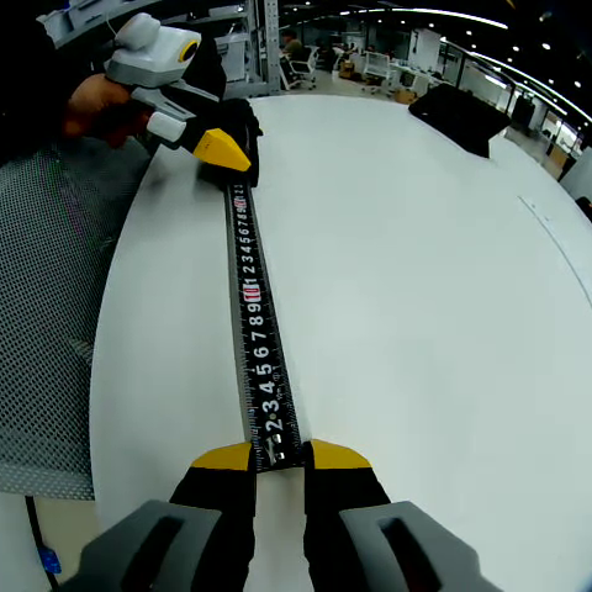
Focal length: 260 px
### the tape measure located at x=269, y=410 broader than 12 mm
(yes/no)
Yes.

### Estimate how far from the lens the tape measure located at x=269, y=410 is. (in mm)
Approximately 118 mm.

